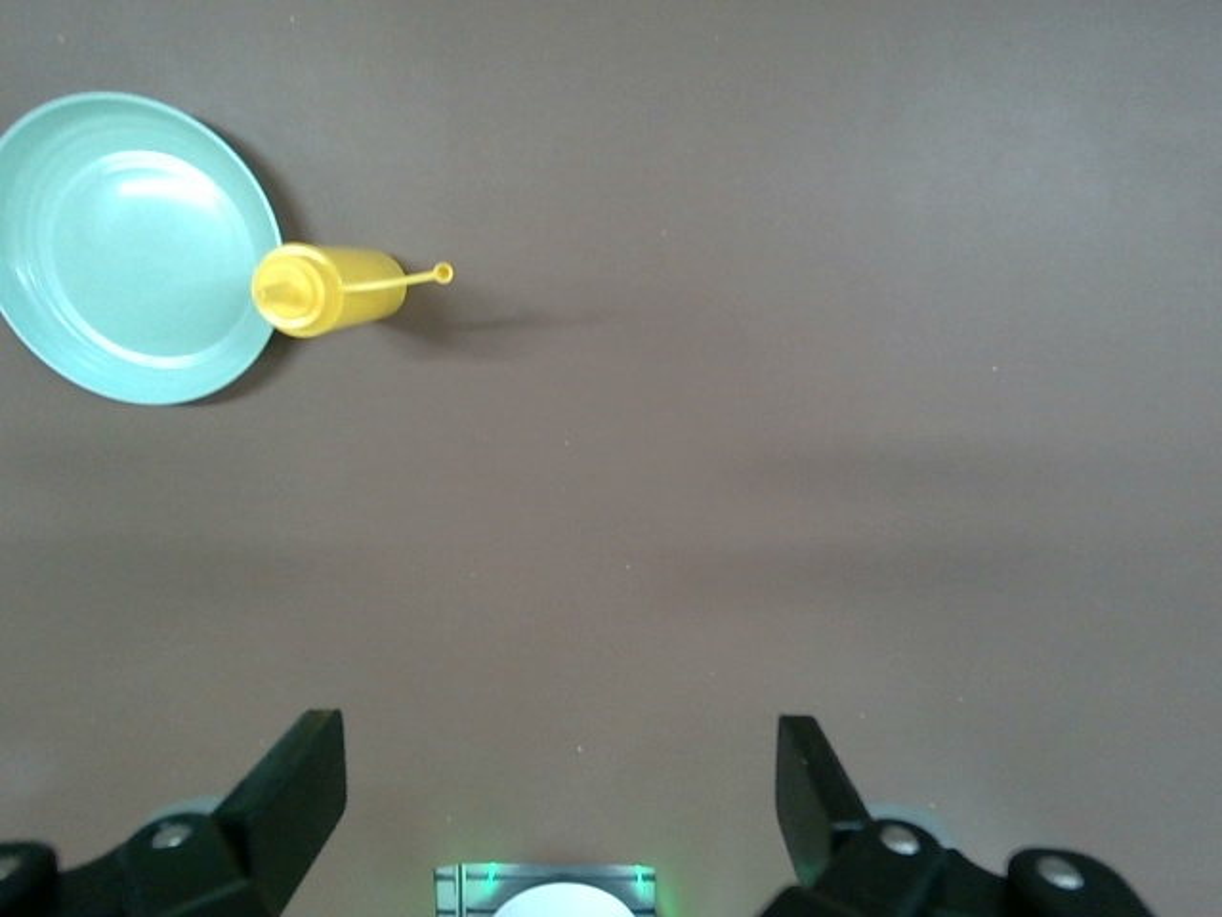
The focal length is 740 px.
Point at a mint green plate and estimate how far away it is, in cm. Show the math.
Pixel: (138, 228)
Edges: (140, 98), (140, 402)
Size in the image = 402 - 98 = 304 px
Physical size ≈ 19.7 cm
Distance = focal length × physical size / size in the image = 740 × 19.7 / 304 = 48.0 cm
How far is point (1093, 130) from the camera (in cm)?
50.8
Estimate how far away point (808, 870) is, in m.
0.12
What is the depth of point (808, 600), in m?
0.59
